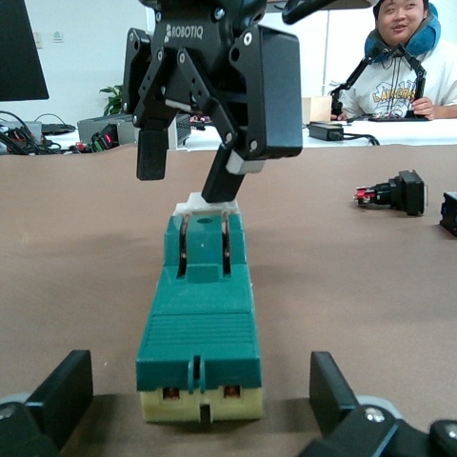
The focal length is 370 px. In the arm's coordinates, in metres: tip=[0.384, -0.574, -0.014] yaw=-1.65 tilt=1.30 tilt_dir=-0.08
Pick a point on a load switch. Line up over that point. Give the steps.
Load switch: at (199, 335)
Going straight down, the gripper lands at: (200, 372)
Gap right in the image ≈ 0.001 m
Gap up in the image ≈ -0.017 m, after correcting for the viewing angle (in raw pixels, the point is above the landing spot)
Image right, in the arm's axes = (cos(yaw), sin(yaw)) = (cos(-1.65), sin(-1.65)) = (-0.079, -0.997)
Image up, in the arm's axes = (-sin(yaw), cos(yaw)) = (0.997, -0.079)
Move = gap right × image right + gap up × image up = 0.001 × (-0.079, -0.997) + (-0.017) × (0.997, -0.079) = (-0.017, 0.000) m
Goal = tip + move = (0.384, -0.574) + (-0.017, 0.000) = (0.367, -0.574) m
Distance to move = √((-0.017)² + 0.000²) = 0.017 m
Lined up before the move (within 0.02 m)? 0.017 < 0.02, so yes
